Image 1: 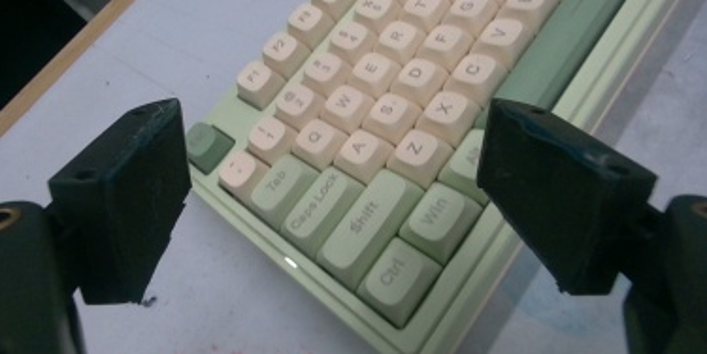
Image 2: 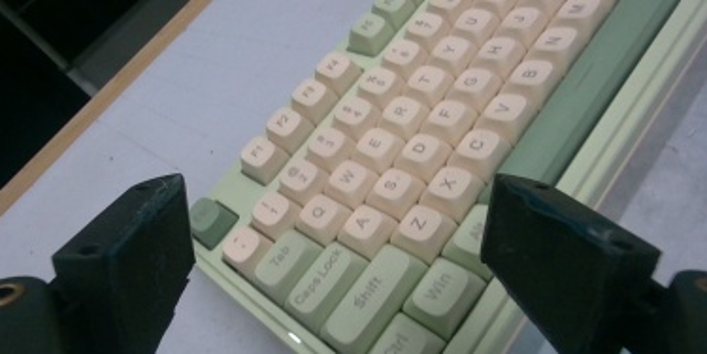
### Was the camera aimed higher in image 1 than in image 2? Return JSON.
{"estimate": "no"}

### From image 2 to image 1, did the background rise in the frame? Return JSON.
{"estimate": "yes"}

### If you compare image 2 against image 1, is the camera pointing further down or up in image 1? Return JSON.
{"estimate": "down"}

